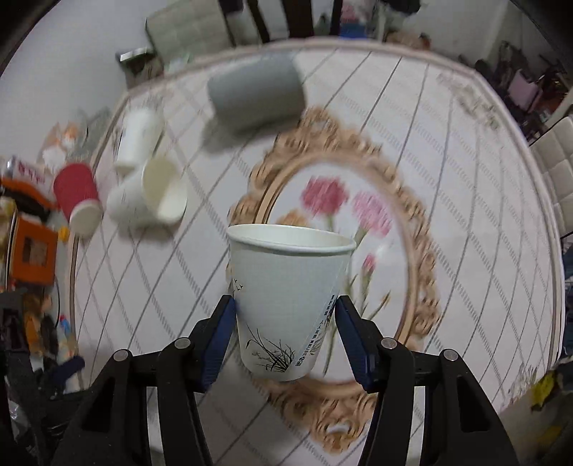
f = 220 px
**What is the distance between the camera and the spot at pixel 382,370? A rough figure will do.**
0.06 m.

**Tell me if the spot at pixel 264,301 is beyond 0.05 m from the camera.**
Yep.

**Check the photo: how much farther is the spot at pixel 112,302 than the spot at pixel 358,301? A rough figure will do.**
0.03 m.

